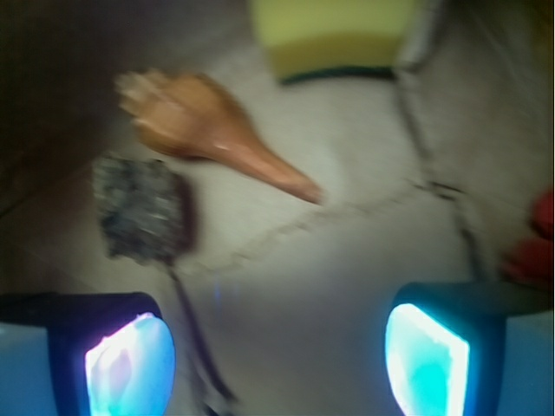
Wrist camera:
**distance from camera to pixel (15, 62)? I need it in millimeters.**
about 91 mm

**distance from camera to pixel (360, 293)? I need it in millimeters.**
about 102 mm

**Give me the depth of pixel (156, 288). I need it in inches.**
about 4.5 in

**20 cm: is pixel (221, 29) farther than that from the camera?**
no

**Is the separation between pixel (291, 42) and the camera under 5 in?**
yes

